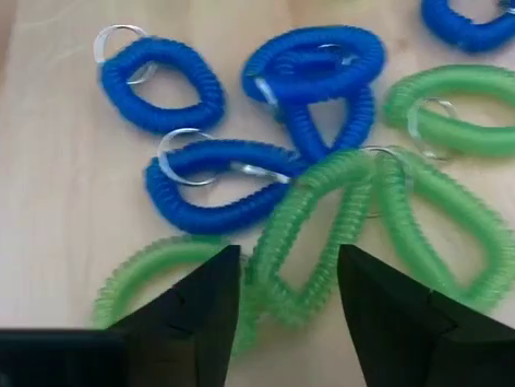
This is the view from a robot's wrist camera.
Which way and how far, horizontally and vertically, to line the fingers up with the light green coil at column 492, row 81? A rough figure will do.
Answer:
Right: 8 cm, up: 5 cm
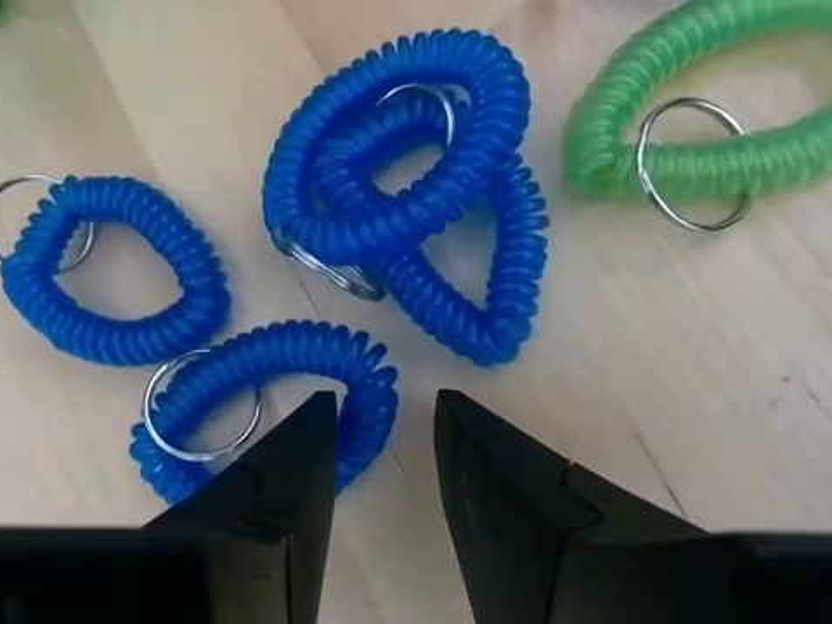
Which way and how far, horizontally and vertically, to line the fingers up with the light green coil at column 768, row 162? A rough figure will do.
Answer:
Right: 6 cm, up: 5 cm
